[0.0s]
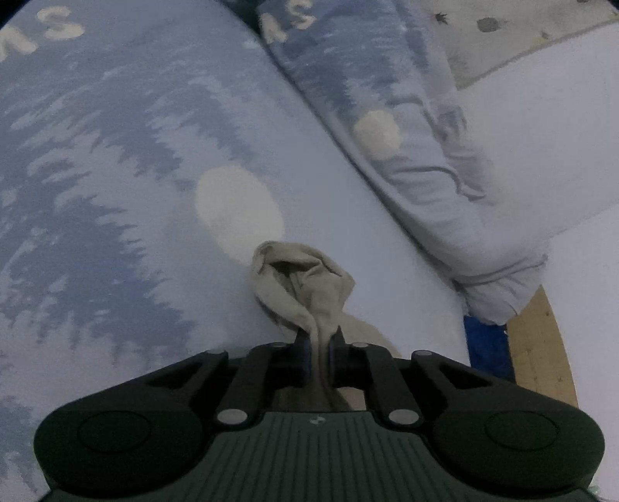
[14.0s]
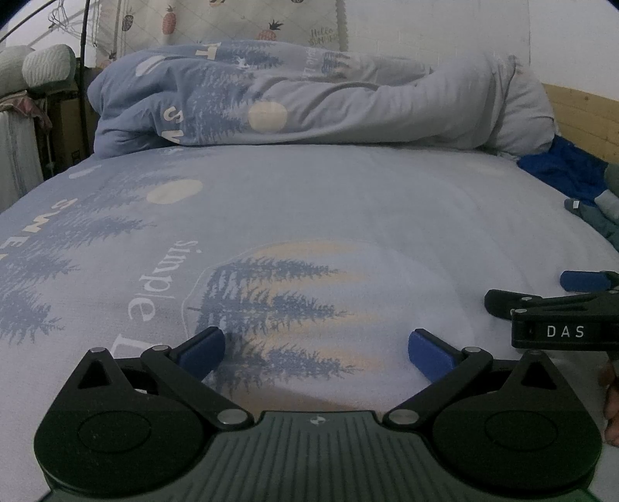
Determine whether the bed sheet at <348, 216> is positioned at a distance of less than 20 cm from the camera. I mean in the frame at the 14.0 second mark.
No

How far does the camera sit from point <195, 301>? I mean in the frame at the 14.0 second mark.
17.3 cm

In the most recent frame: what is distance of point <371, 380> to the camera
13.2 cm

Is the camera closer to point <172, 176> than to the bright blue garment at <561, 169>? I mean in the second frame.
Yes

